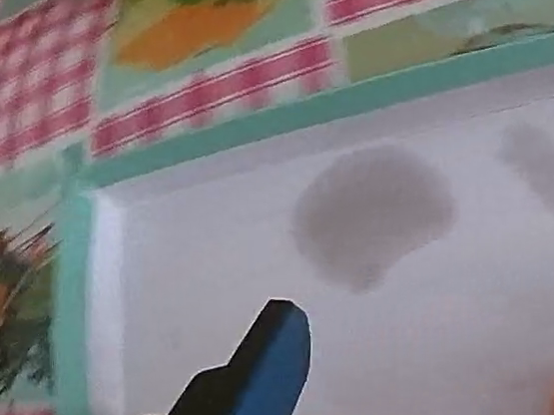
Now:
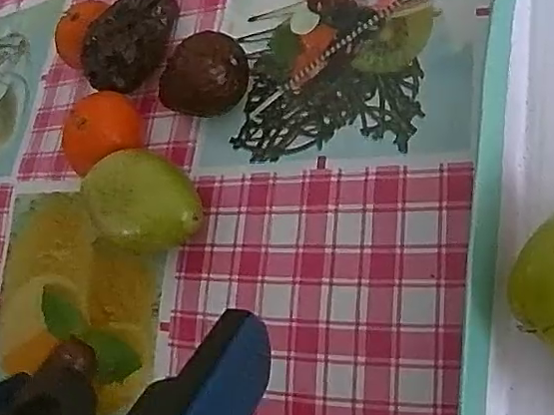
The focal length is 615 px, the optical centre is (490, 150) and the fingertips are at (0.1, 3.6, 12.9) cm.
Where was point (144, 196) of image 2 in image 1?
out of view
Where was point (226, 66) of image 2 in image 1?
out of view
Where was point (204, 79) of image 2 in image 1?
out of view
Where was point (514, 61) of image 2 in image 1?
[95, 312]
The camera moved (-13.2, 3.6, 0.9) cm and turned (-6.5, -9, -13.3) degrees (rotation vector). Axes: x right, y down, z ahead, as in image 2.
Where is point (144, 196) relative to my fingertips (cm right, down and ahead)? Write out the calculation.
Same point in image 1: out of view, so can't triangulate
Estimated depth: about 19.4 cm
Right of the camera: about -12.4 cm
Down from the camera: about 1.7 cm
From the fingertips = (right, down, depth) - fingertips = (-12.4, 1.7, 19.4) - (0.1, 3.6, 12.9) = (-12.5, -1.9, 6.5) cm
Between the fingers? no
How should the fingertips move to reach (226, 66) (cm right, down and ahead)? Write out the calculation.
Same point in image 1: out of view, so can't triangulate
Estimated depth: about 21.8 cm
Right of the camera: about -10.1 cm
Down from the camera: about -3.2 cm
From the fingertips = (right, down, depth) - fingertips = (-10.1, -3.2, 21.8) - (0.1, 3.6, 12.9) = (-10.2, -6.8, 8.9) cm
Between the fingers? no
